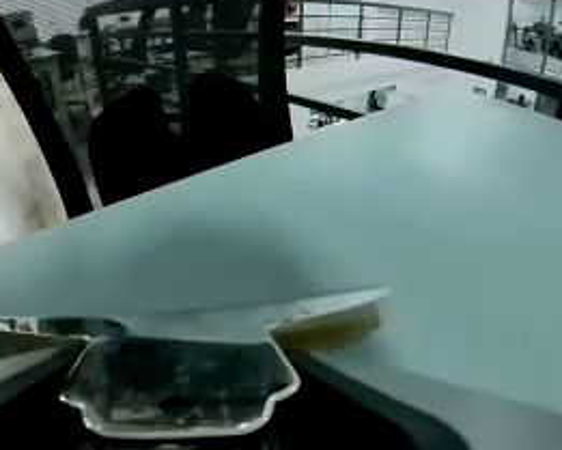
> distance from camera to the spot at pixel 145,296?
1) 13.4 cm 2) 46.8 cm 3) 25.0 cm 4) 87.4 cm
1
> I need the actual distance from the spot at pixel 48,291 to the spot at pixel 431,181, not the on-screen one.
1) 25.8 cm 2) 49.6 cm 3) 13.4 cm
1
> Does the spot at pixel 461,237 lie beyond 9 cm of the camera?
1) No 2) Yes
2
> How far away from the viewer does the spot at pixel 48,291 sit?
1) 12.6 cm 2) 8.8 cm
1
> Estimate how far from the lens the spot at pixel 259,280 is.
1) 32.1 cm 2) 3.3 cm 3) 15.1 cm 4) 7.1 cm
3
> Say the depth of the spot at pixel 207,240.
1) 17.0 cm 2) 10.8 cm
1
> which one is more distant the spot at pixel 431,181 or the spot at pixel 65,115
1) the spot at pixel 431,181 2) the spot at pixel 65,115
2
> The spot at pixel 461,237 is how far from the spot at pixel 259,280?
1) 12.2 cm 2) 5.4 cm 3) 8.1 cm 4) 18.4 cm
1
